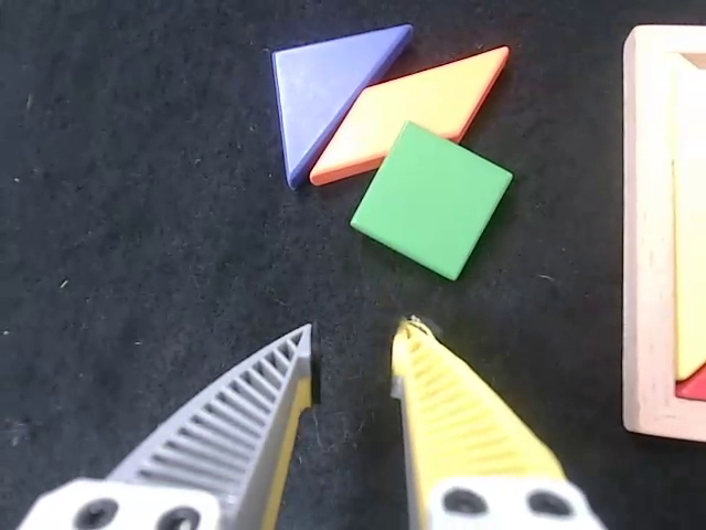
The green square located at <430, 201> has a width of 3.4 cm.
